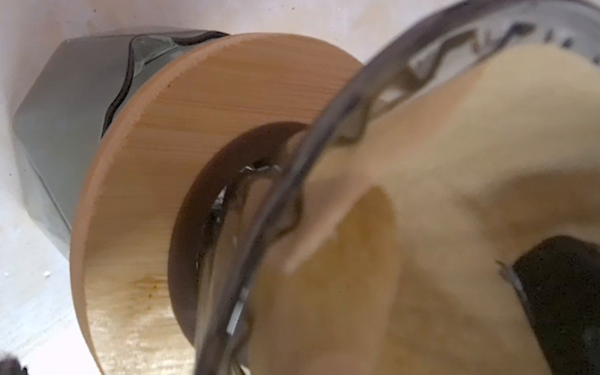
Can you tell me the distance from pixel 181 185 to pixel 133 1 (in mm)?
122

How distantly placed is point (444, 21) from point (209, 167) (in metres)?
0.07

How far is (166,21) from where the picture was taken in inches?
8.35

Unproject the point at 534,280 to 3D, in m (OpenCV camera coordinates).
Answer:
(0.042, 0.015, 0.117)

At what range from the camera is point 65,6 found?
0.18 metres

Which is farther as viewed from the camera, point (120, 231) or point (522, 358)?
point (522, 358)

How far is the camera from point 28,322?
202 mm

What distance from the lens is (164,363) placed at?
0.12 meters

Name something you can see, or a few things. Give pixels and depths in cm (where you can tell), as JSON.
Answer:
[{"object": "wooden collar", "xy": [133, 237], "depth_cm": 10.9}, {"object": "brown paper coffee filter", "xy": [473, 156]}]

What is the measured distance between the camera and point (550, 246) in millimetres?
114

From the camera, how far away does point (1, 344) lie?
197 millimetres

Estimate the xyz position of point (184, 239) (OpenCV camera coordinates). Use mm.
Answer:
(-26, 11, 116)

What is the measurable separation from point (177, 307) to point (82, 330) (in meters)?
0.02

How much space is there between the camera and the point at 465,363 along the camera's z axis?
0.13 metres

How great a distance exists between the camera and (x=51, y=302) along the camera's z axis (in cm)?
20.6
